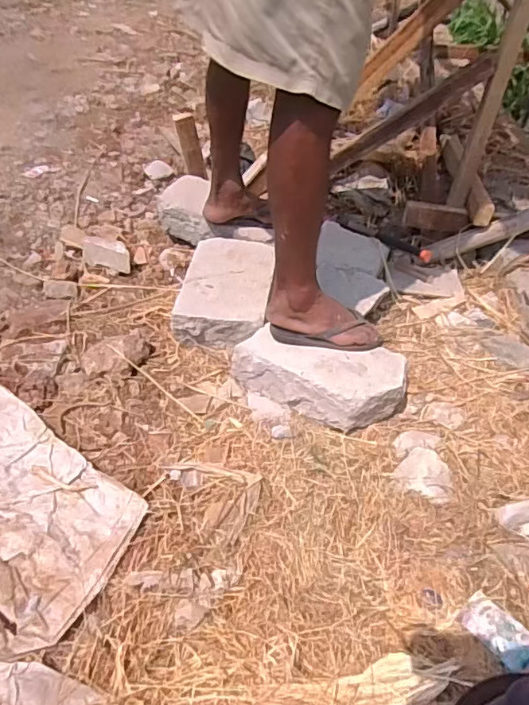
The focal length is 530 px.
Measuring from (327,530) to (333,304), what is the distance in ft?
1.492

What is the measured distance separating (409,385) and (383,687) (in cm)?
63.7

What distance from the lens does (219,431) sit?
100.8 cm

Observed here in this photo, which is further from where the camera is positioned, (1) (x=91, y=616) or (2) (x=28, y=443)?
(2) (x=28, y=443)

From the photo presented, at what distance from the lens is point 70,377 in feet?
3.632

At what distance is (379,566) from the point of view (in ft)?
2.561

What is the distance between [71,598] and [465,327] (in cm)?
105.0

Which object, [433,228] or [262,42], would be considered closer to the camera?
[262,42]

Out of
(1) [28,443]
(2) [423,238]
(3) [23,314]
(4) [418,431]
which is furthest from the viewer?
(2) [423,238]

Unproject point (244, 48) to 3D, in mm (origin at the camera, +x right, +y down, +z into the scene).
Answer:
(-29, -439, 778)

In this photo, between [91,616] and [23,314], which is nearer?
[91,616]

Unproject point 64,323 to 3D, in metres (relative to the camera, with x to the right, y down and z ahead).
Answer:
(-0.466, -0.066, 1.242)

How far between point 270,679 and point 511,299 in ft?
3.669

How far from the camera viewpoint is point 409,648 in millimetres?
683

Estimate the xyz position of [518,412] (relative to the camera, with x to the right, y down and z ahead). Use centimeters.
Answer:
(52.9, 12.5, 110.8)

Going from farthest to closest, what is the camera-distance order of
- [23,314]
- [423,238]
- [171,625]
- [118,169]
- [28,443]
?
[118,169] > [423,238] > [23,314] > [28,443] > [171,625]

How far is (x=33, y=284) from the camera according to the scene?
139.1cm

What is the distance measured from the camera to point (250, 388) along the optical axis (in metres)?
1.108

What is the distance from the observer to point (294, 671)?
0.663 meters

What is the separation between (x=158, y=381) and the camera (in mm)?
1106

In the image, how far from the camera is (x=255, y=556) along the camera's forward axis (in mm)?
805

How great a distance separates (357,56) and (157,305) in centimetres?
73.5

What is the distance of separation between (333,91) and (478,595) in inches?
30.22
